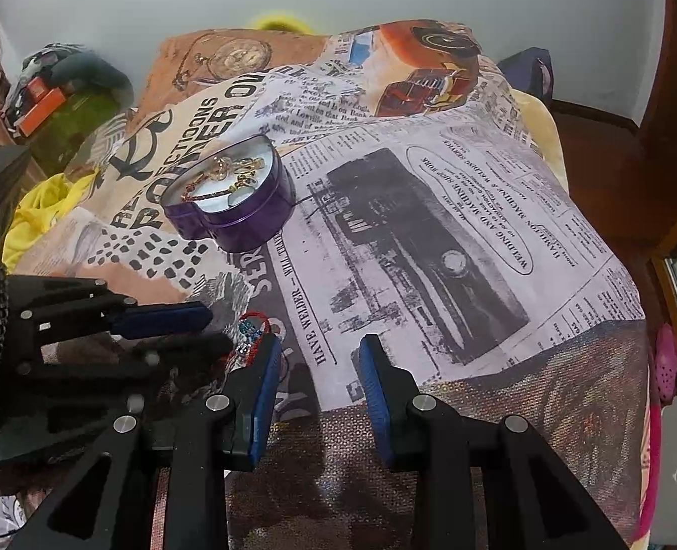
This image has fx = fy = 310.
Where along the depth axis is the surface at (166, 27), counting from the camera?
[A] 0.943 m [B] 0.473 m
[A]
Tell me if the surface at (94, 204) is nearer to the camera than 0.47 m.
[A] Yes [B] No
[A]
